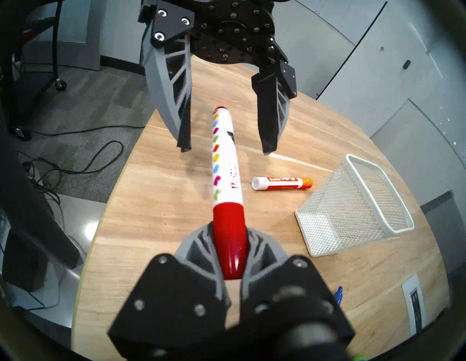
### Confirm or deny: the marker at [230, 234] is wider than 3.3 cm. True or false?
false

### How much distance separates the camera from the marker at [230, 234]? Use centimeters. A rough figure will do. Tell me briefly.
Roughly 8 cm from the viewpoint.

